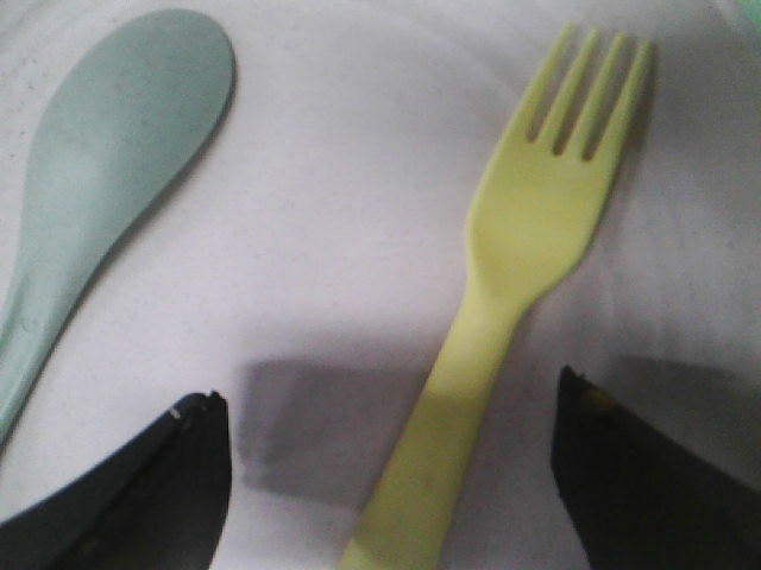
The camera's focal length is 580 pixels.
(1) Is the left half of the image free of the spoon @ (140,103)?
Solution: no
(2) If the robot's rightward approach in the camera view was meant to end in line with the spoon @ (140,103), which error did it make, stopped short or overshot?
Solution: overshot
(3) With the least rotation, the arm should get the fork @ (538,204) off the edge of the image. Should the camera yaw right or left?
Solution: left
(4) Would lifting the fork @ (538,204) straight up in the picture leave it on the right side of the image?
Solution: yes
